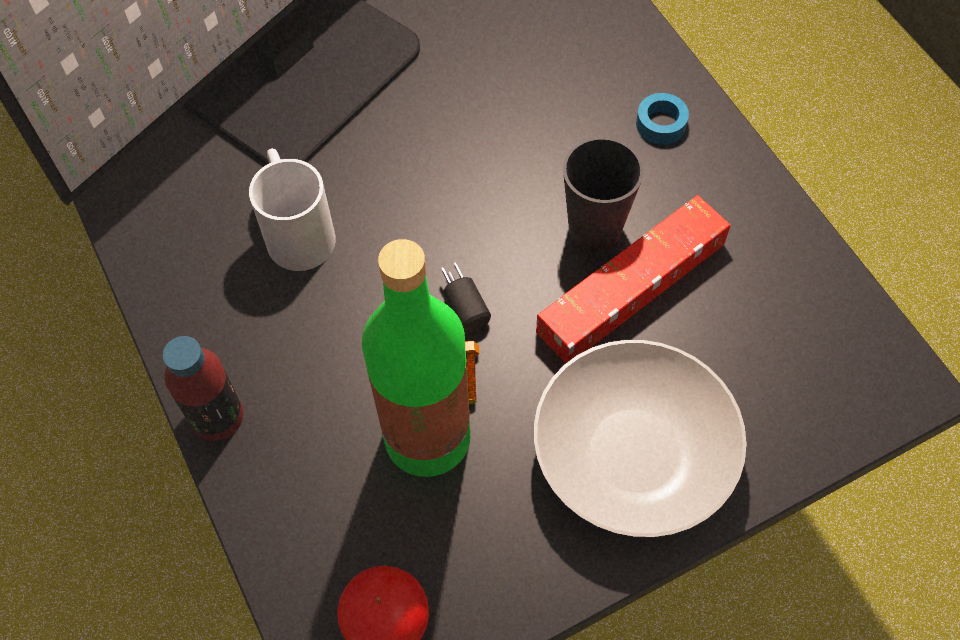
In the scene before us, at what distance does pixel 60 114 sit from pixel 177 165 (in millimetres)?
208

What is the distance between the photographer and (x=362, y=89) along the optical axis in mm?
1167

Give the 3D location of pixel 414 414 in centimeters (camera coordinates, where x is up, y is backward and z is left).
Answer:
(-7.2, -85.8, 5.0)

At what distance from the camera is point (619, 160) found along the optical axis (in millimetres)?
1036

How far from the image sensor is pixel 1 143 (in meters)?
1.903

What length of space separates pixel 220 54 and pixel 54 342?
829 millimetres

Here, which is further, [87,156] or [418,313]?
[87,156]

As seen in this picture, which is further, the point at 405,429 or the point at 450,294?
the point at 450,294

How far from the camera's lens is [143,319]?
3.460 feet

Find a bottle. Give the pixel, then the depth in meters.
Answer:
[201, 389], 0.915 meters

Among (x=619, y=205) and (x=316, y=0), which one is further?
(x=316, y=0)

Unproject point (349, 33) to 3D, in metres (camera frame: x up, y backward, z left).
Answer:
(0.305, -1.202, 0.139)

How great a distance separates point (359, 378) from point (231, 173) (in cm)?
26.7

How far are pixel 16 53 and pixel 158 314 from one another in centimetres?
28.4

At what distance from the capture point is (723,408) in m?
0.970

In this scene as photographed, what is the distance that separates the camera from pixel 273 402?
101.3 cm

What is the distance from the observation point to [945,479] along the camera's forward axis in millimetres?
1601

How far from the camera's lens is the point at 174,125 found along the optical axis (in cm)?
116.1
